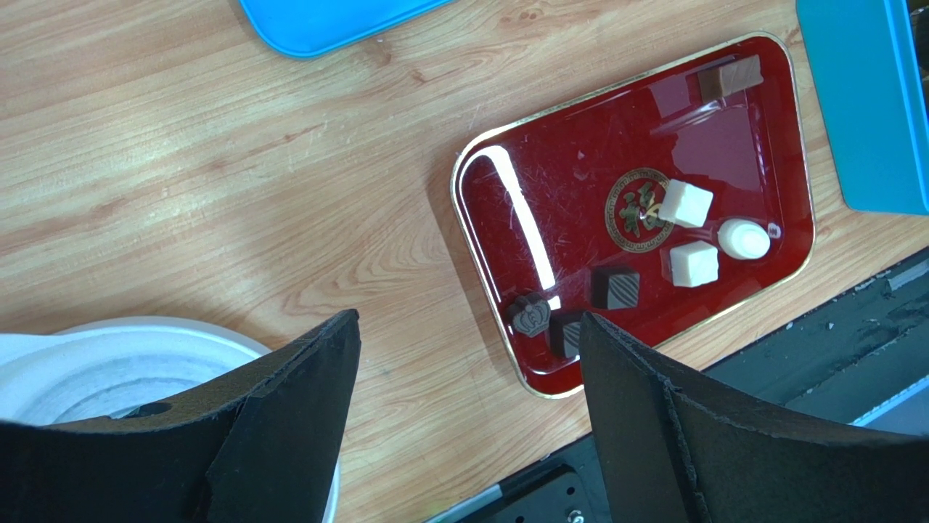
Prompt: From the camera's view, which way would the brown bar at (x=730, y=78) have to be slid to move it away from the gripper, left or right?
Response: Right

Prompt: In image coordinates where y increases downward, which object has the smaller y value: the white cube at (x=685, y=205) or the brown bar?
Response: The brown bar

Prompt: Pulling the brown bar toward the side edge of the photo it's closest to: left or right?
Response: Right

